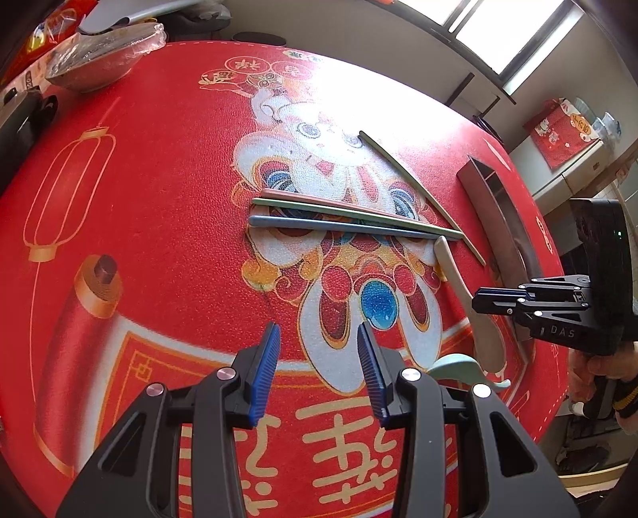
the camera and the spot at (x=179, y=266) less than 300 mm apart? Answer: Yes
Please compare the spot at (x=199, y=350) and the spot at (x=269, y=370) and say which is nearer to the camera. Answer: It's the spot at (x=269, y=370).
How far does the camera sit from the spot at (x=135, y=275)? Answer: I'd say 129 mm.
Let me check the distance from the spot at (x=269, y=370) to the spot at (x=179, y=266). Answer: I'd say 95 mm.
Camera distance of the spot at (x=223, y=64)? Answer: The spot at (x=223, y=64) sits about 258 mm away.
